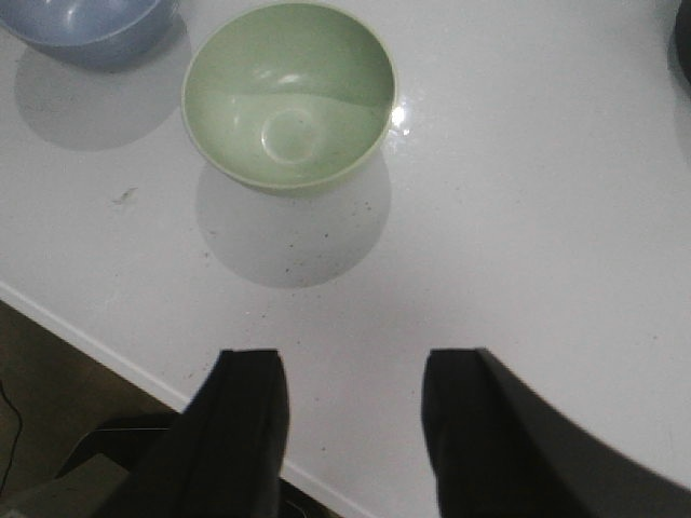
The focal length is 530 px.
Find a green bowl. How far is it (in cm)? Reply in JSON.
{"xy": [288, 91], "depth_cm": 37.4}
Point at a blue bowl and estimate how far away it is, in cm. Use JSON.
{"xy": [70, 32], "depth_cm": 42.0}
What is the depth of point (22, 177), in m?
0.380
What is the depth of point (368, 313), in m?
0.340
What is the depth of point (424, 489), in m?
0.307
